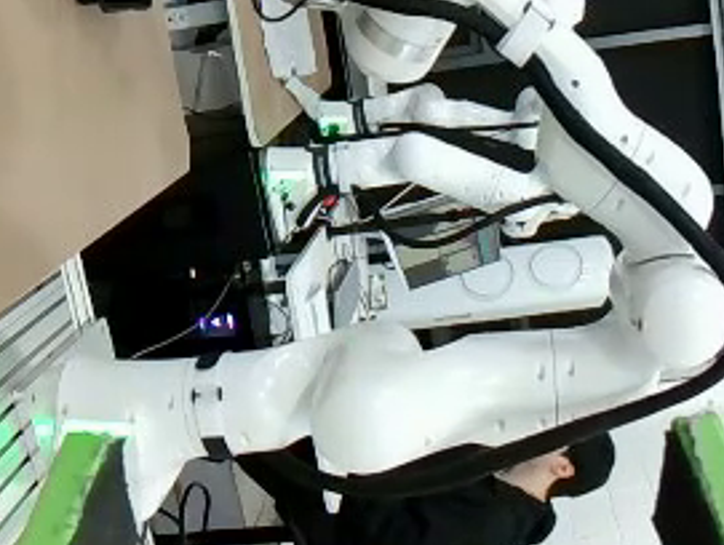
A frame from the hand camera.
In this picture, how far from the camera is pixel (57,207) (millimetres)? 774 millimetres
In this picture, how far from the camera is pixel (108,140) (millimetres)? 899 millimetres
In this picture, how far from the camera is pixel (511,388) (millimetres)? 945 millimetres
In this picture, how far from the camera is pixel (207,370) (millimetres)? 1039 millimetres
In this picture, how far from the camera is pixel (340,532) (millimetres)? 2732 millimetres
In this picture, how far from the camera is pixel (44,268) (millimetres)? 738 millimetres
